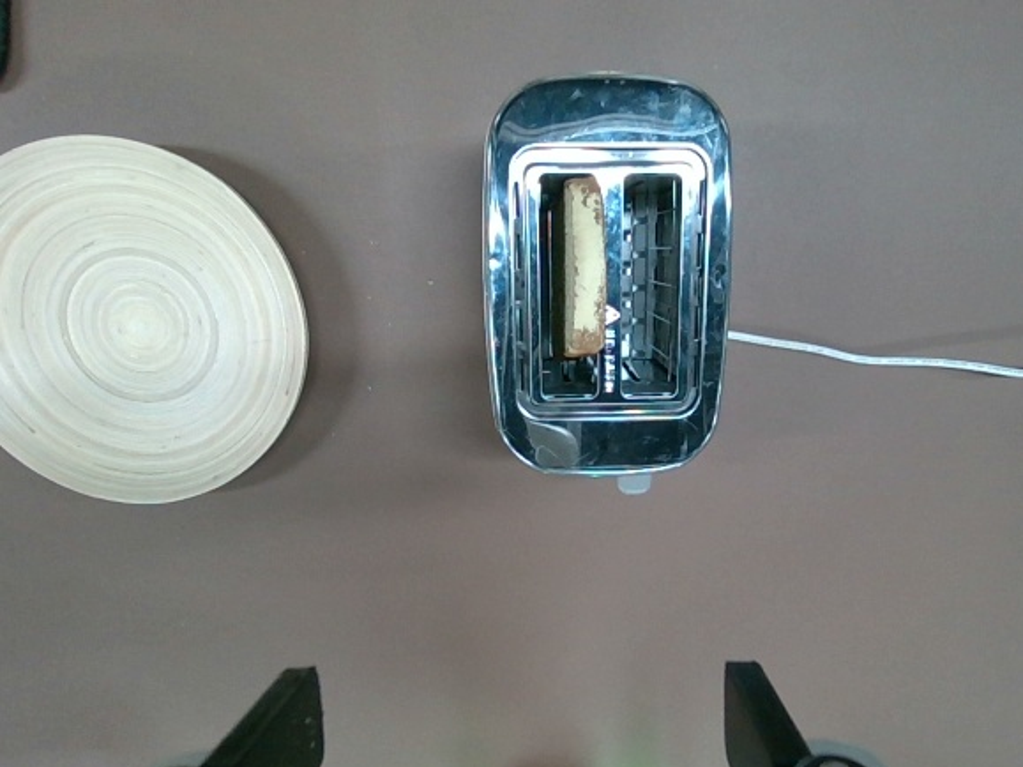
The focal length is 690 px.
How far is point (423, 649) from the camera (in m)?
0.683
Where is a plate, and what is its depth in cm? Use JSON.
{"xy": [154, 318], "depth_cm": 58.6}
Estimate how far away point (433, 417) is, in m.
0.627
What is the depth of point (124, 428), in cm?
60.0
